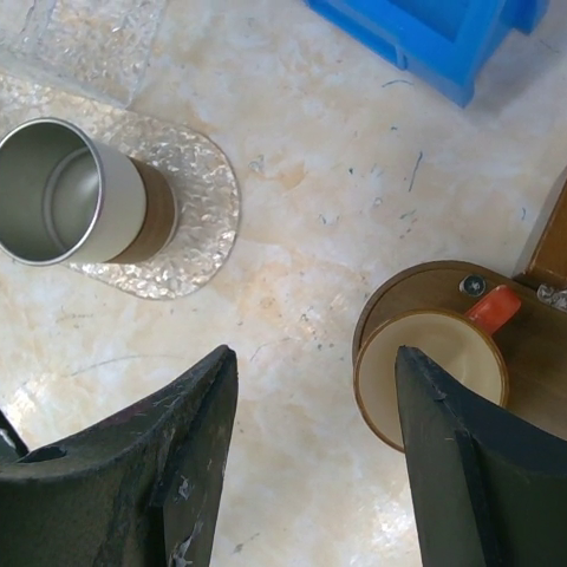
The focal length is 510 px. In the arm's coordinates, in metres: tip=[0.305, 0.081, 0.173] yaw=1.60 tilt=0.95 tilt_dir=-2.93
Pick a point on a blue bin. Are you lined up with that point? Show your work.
Blue bin: at (437, 36)
Spot straight below the gripper: (364, 344)
Error right in the picture ≈ 0.032 m
Error up in the picture ≈ 0.146 m
Picture right, in the arm's axes = (cos(yaw), sin(yaw)) = (cos(1.60), sin(1.60)) = (-0.029, 1.000)
Picture up, in the arm's axes = (-sin(yaw), cos(yaw)) = (-1.000, -0.029)
Move = error right * picture right + error up * picture up = 0.032 * (-0.029, 1.000) + 0.146 * (-1.000, -0.029) = (-0.147, 0.028) m
Target = tip + move = (0.305, 0.081) + (-0.147, 0.028) = (0.158, 0.109) m
Length of the move = sqrt((-0.147)^2 + 0.028^2) = 0.150 m
Lined up (within 0.02 m)? 0.150 >= 0.02, so no
